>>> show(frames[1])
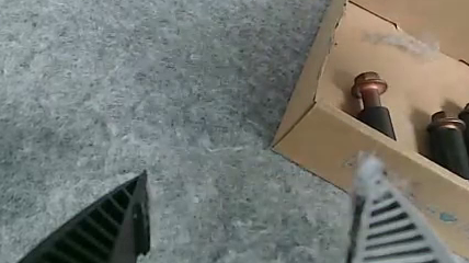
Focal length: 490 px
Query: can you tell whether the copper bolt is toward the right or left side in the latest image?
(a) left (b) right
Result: b
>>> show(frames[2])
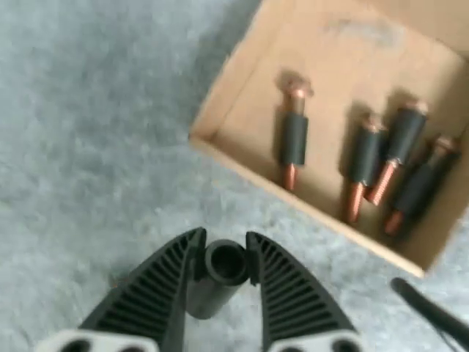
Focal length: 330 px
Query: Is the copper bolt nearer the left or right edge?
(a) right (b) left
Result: a
